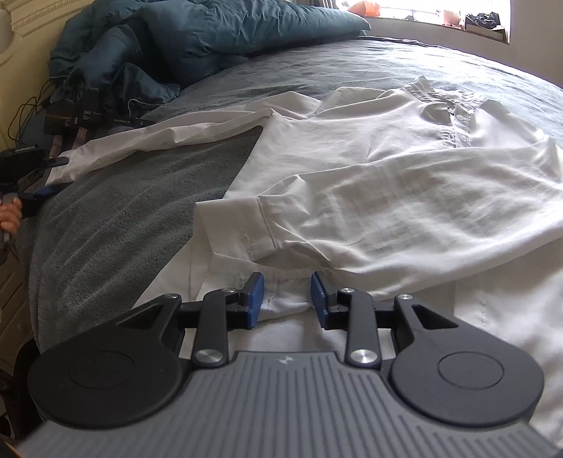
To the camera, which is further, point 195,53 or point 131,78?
point 195,53

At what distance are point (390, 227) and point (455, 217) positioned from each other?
0.056 meters

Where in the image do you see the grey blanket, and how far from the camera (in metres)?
[123, 218], 0.234 metres

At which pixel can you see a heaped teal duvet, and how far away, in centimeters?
(211, 35), 61.0 centimeters

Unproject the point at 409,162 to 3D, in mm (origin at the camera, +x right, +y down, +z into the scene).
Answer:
(112, -50, 216)

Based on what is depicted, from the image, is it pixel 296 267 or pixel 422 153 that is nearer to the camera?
pixel 296 267

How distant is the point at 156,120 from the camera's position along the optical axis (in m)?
0.479

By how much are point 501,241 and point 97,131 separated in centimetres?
64.1

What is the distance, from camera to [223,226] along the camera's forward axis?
0.177m

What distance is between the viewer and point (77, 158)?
1.153ft

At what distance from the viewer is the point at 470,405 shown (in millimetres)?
33

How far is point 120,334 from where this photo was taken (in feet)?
0.189

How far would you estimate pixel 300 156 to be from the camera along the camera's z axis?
26.5cm

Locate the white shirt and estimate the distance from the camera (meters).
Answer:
(387,176), 0.213 meters

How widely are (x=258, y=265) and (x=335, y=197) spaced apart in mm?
85

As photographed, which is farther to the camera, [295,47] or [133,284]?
[295,47]

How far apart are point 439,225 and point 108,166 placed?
0.428 m

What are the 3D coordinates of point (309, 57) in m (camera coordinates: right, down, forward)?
(0.078, -0.513, 0.729)

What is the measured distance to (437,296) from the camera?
0.133m

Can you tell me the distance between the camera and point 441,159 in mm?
215
